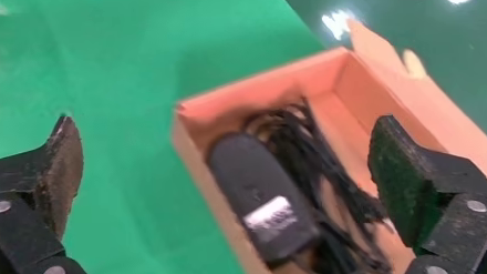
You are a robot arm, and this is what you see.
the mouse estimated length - 100 millimeters.
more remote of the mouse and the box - The box.
